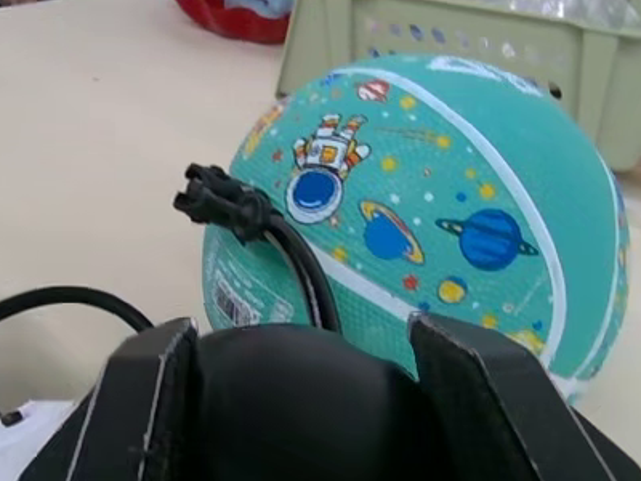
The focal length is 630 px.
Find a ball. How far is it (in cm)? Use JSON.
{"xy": [443, 189], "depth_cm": 20.4}
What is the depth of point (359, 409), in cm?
7.8
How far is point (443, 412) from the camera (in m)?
0.081
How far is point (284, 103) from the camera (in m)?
0.259
